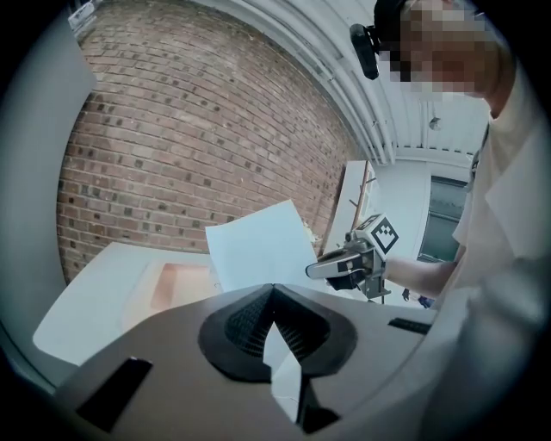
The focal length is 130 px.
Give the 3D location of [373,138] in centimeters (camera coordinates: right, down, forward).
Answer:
(152.6, -127.0, 151.1)

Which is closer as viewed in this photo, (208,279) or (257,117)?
(208,279)

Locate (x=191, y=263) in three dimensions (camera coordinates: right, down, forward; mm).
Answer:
(-410, 212, 563)

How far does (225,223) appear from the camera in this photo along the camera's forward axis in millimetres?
757

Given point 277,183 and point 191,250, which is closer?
point 191,250

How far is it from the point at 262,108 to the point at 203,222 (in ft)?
2.721

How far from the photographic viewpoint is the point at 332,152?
4.190 ft

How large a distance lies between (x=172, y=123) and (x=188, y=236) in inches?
23.79

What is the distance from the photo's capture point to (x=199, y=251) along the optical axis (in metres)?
0.693

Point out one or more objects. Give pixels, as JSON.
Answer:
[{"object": "sheet", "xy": [257, 245]}]

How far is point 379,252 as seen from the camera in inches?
7.30

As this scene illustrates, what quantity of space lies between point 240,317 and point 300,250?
20.3 cm

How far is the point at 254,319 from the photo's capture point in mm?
78

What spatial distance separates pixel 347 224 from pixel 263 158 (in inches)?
43.50

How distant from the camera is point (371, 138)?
5.422ft

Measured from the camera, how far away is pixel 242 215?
81.8cm

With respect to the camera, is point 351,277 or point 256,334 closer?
point 256,334

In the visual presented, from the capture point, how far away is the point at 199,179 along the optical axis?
617 millimetres
